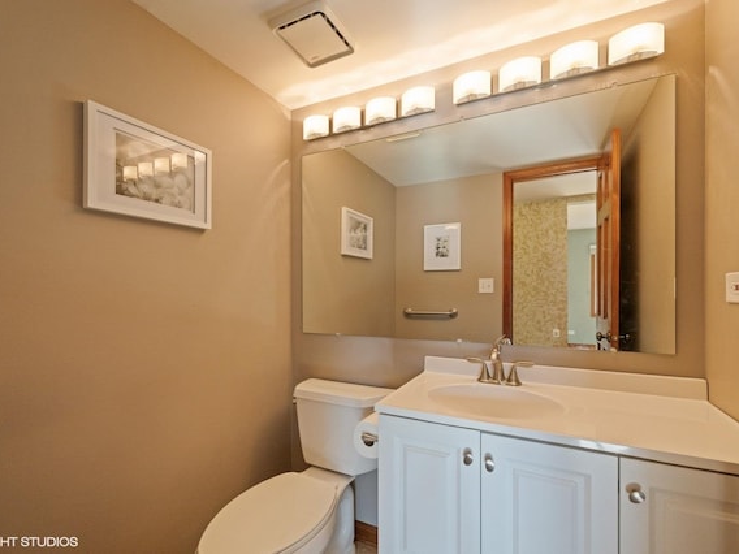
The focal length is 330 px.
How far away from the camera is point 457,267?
4.97ft

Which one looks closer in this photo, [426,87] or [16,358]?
[16,358]

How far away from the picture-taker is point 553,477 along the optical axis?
86 cm

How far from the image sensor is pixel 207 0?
47.5 inches

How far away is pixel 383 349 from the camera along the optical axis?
1.65 meters

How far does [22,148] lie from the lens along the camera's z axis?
3.16 feet

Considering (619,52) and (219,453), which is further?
(219,453)

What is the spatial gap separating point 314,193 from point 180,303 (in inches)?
34.6

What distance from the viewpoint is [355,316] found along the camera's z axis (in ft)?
5.66

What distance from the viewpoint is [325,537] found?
120cm

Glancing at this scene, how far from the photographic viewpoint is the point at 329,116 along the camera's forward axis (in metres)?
1.78

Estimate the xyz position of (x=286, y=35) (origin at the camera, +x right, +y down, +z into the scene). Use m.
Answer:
(-0.32, -0.97, 1.32)

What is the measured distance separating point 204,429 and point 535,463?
129 cm

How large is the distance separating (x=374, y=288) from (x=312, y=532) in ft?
3.38

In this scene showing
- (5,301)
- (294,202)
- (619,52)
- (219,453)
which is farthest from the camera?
(294,202)

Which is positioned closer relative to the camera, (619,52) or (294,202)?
(619,52)

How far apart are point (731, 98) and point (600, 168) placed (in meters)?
0.37

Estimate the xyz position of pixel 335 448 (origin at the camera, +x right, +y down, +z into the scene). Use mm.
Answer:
(-154, 796, 1524)

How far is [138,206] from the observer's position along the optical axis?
1192 millimetres

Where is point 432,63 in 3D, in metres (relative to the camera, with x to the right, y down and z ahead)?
(0.30, -1.00, 1.50)

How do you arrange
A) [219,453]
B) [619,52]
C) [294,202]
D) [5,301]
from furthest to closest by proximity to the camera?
[294,202], [219,453], [619,52], [5,301]

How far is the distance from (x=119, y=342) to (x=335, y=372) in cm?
95

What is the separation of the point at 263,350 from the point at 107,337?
2.24 feet
